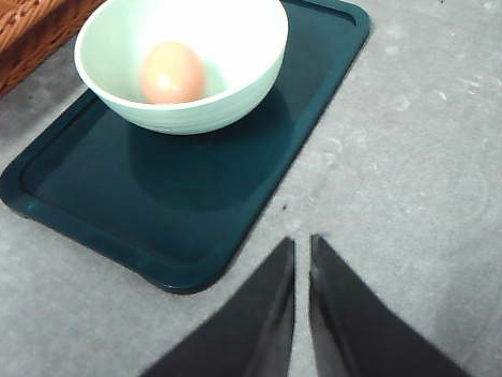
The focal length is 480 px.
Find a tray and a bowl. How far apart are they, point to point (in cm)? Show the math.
Tray: pixel (167, 206), depth ≈ 29.7 cm
Bowl: pixel (224, 14), depth ≈ 34.4 cm
Gap in the image plane ≈ 13.2 cm
Depth gap = 34.4 - 29.7 = 4.7 cm
Straight-line distance = √(gap in the image plane² + depth gap²) = √(13.2² + 4.7²) = 14.0 cm
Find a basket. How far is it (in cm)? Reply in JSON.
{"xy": [36, 5], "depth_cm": 33.2}
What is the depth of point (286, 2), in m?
0.418
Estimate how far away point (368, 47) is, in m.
0.385
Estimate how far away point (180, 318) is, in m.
0.259
